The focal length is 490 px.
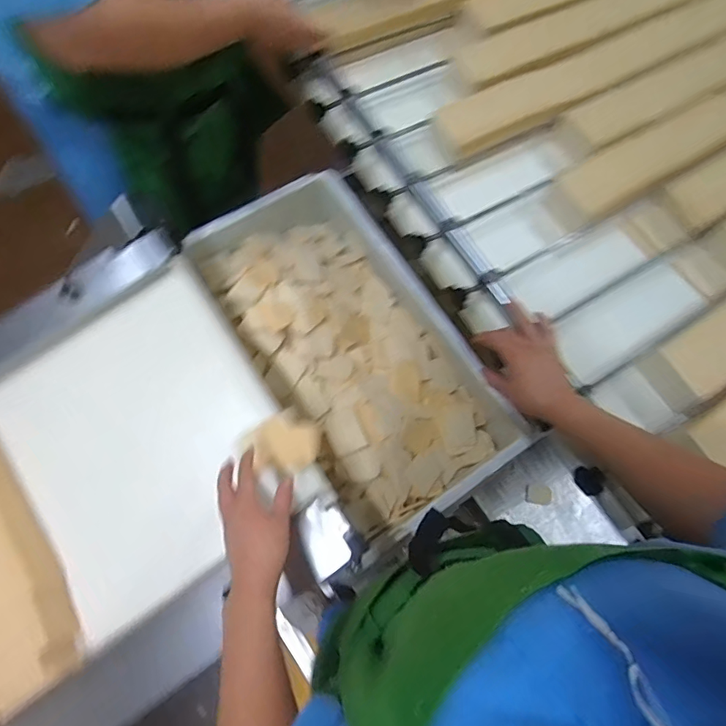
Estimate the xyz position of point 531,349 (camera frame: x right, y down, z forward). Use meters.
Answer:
(0.199, -0.016, 0.572)

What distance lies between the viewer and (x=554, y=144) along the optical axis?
797mm

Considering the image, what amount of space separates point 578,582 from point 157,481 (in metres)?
0.56

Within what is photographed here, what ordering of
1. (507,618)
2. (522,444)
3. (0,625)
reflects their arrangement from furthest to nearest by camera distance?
(522,444), (0,625), (507,618)

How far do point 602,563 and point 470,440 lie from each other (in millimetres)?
638

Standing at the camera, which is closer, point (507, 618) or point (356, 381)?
point (507, 618)

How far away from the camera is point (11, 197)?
2082 millimetres

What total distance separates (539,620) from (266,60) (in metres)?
0.96

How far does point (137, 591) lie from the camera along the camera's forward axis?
60.0 centimetres

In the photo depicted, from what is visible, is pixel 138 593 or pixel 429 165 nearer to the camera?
pixel 138 593

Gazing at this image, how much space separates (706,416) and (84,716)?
0.84m

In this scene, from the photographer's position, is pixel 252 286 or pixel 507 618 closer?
pixel 507 618

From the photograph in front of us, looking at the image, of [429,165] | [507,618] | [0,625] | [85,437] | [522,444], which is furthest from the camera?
[522,444]

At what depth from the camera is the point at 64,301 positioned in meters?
0.70

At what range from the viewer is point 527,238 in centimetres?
74.9

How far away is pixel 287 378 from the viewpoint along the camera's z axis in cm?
85.5

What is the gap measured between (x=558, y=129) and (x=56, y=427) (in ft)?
2.84

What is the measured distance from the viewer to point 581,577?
0.872 ft

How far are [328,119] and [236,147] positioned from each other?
0.25 metres

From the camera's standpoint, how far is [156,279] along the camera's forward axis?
0.72m

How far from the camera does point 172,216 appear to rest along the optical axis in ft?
2.95

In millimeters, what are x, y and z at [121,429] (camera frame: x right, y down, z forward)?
(-334, 93, 673)

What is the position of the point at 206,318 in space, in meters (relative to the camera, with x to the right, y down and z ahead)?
(-0.229, -0.065, 0.711)
